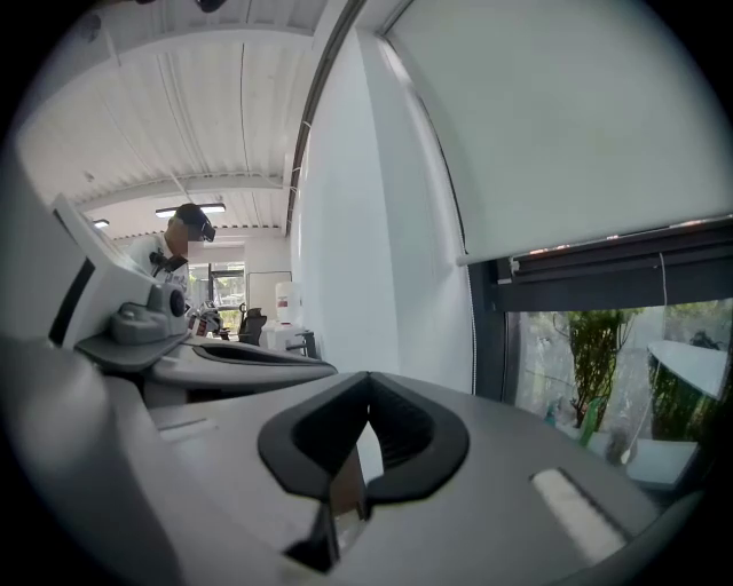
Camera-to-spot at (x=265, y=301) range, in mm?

~3255mm

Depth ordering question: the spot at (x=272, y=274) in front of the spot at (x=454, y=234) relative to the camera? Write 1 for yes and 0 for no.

0

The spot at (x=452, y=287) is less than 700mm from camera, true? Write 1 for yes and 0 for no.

1

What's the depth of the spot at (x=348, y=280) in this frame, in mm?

~443mm

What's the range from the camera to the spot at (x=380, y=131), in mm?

~293mm

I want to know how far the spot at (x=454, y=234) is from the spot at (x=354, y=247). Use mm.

~235mm

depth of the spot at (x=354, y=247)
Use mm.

~402mm

